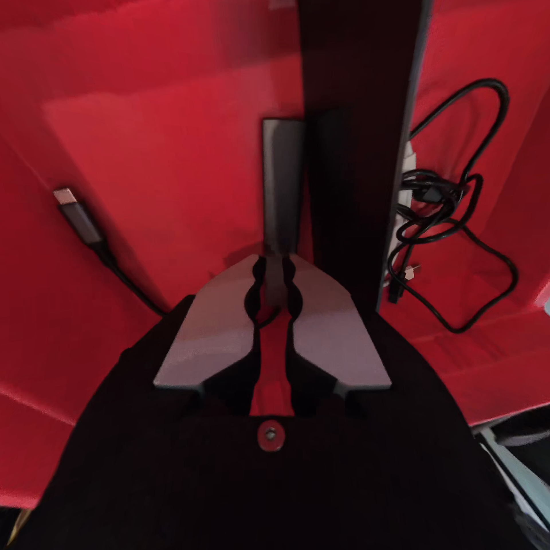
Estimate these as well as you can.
Operator: Where along the depth axis is the red bin at 149,119, counting from the camera? Don't use digits.
Robot: ten centimetres
Operator: What's the distance between the tall black divider at 357,149 and pixel 71,401? Don't use digits.
Robot: fifteen centimetres
Operator: How far do you reckon the red bin at 149,119 is from the slim dark hub at 281,184? Don't use digits.
Robot: seven centimetres
Operator: Camera distance of the tall black divider at 357,149? Don't use digits.
Robot: seven centimetres
Operator: Q: distance between pixel 179,158 and pixel 119,340? Don't use digits.
Robot: eleven centimetres
